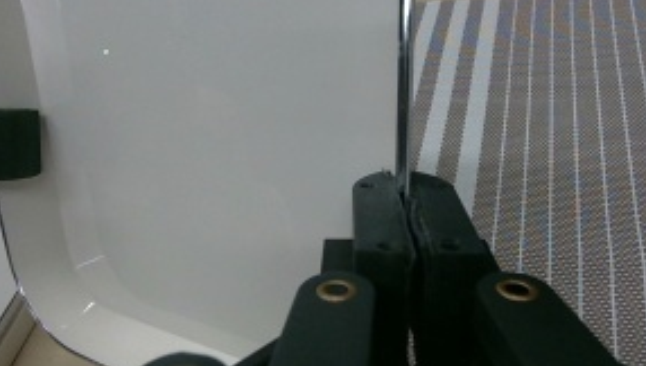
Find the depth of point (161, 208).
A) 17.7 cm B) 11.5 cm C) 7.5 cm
A)

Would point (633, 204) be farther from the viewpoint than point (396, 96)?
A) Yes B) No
A)

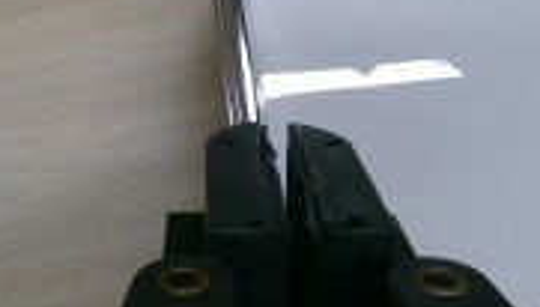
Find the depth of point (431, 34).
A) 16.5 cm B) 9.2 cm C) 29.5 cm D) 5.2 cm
A)

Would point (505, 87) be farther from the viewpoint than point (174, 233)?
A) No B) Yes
B)

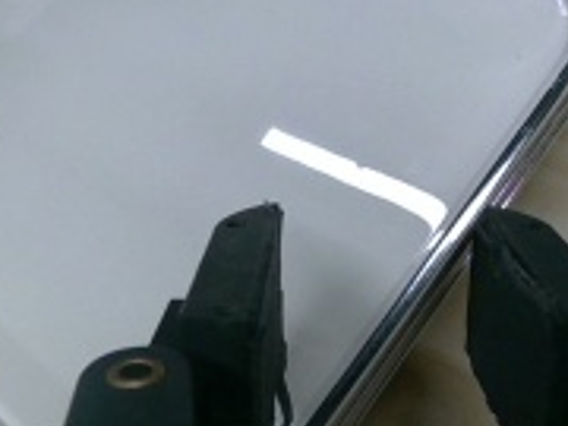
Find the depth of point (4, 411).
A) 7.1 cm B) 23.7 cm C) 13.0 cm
C)

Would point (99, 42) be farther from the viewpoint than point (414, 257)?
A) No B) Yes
B)

